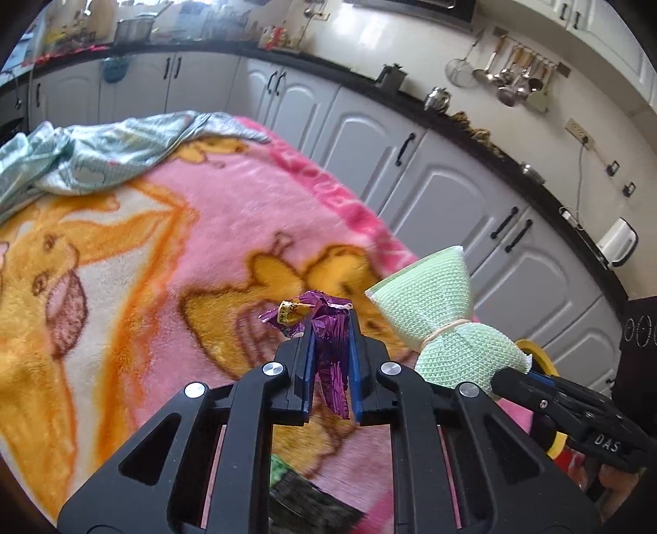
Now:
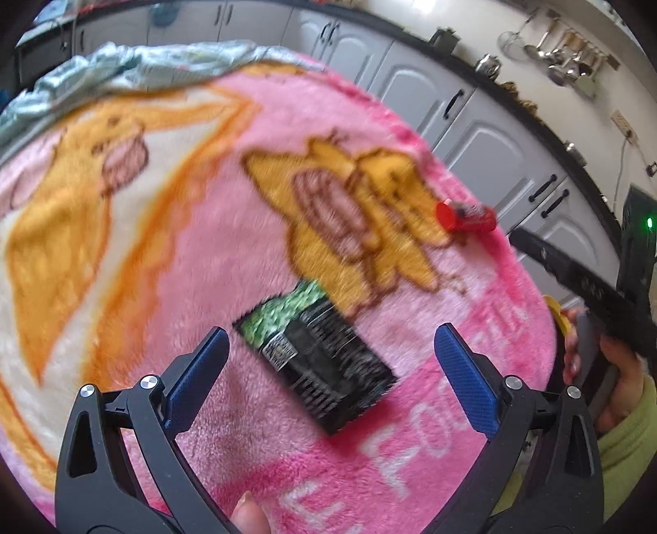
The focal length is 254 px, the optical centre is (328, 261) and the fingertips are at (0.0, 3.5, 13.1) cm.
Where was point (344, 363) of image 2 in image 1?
[314, 514]
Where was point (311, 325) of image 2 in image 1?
[279, 496]
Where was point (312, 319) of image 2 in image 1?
[279, 492]
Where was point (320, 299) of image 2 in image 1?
[282, 474]
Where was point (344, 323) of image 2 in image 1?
[307, 486]
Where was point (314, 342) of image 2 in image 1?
[285, 508]
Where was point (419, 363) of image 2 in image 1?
[386, 488]
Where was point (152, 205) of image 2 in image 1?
[103, 375]
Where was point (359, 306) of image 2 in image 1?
[322, 456]
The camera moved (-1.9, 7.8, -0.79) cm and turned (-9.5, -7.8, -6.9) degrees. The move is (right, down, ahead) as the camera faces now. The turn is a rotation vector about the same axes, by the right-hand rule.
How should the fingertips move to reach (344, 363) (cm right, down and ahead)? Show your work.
Same point in image 1: (314, 514)
Lens distortion: too large to triangulate
Depth ≈ 12.0 cm
Right of the camera ≈ 0.8 cm
Down from the camera ≈ 5.1 cm
Offset = (right, down, depth) - fingertips = (0.8, 5.1, 12.0) - (0.0, 3.5, 13.1) = (0.8, 1.6, -1.1) cm
Between the fingers? maybe
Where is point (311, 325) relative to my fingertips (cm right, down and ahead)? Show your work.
Same point in image 1: (279, 496)
Lens distortion: too large to triangulate
Depth ≈ 12.3 cm
Right of the camera = (x - centre x) × depth / focal length = (311 - 328) × 12.3 / 254 = -0.8 cm
Down from the camera = (y - centre y) × depth / focal length = (325 - 261) × 12.3 / 254 = 3.1 cm
Offset = (right, down, depth) - fingertips = (-0.8, 3.1, 12.3) - (0.0, 3.5, 13.1) = (-0.8, -0.4, -0.8) cm
Between the fingers? yes
